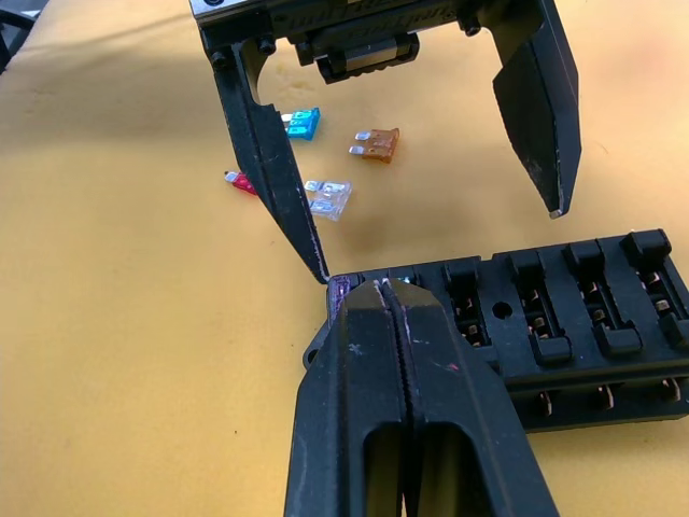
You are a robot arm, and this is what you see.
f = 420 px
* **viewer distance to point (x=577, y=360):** 10.7 cm.
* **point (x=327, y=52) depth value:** 13.6 cm.
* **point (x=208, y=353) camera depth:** 13.8 cm.
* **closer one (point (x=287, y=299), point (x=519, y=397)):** Point (x=519, y=397).
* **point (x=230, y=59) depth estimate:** 11.7 cm.
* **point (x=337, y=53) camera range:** 13.7 cm.
